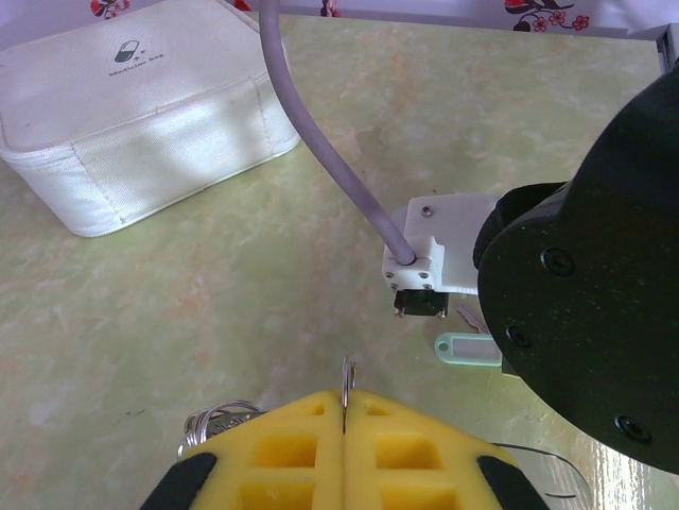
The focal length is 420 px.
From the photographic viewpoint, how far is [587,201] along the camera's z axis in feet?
0.223

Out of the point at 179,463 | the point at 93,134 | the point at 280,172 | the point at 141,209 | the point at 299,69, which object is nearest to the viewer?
the point at 179,463

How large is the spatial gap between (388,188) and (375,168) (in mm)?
33

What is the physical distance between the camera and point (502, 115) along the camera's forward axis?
0.445 meters

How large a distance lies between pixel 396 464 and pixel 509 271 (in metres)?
0.047

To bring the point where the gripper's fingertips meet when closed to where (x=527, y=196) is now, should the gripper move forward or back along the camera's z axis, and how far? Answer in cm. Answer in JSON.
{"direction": "forward", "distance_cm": 4.2}

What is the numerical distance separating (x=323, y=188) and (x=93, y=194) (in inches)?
7.74

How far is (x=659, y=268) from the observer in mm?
64

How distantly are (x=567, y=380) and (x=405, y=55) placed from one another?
0.539 m

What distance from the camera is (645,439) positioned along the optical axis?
0.276 ft

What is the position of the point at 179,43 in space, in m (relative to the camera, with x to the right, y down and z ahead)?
(-0.157, -0.208, 0.407)

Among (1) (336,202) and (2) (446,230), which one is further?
(1) (336,202)

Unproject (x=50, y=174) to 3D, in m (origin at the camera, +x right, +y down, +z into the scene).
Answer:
(-0.226, -0.062, 0.323)

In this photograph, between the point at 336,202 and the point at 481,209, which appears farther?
the point at 336,202

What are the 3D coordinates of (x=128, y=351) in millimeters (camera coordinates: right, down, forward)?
(-153, 70, 301)

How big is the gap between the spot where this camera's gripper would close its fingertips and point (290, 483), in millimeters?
37

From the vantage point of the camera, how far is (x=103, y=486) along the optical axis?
0.803 feet

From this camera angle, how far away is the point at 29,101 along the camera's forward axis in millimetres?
356

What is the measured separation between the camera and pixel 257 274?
33.5 centimetres

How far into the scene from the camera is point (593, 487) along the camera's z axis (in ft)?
0.733

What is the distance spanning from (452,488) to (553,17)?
70.1 cm

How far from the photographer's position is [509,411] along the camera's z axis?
0.252 m

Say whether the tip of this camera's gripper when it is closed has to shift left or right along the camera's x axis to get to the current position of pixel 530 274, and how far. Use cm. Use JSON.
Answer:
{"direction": "right", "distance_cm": 3.9}

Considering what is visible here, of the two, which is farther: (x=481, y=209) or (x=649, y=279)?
(x=481, y=209)

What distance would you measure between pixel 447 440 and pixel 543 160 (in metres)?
0.387

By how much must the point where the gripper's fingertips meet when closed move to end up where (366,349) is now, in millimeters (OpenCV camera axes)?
(17, 35, 192)

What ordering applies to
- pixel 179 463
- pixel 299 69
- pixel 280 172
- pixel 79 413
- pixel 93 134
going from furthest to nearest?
pixel 299 69, pixel 280 172, pixel 93 134, pixel 79 413, pixel 179 463
